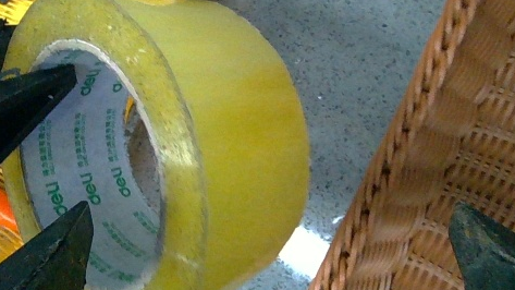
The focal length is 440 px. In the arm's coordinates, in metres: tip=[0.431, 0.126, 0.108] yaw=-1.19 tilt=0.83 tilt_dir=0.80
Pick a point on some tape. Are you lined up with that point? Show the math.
Tape: pixel (204, 122)
Spot straight below the gripper: (287, 214)
Error right in the picture: about -0.012 m
Error up in the picture: about 0.021 m
Picture right, in the arm's axes = (cos(yaw), sin(yaw)) = (cos(-1.19), sin(-1.19)) = (0.372, -0.928)
Picture up, in the arm's axes = (-sin(yaw), cos(yaw)) = (0.928, 0.372)
Move = error right * picture right + error up * picture up = -0.012 * (0.372, -0.928) + 0.021 * (0.928, 0.372) = (0.015, 0.019) m
New position = tip + move = (0.431, 0.126) + (0.015, 0.019) = (0.446, 0.145) m
Length of the move = sqrt(0.015^2 + 0.019^2) = 0.024 m
Lined up (within 0.02 m)? 0.024 >= 0.02, so no
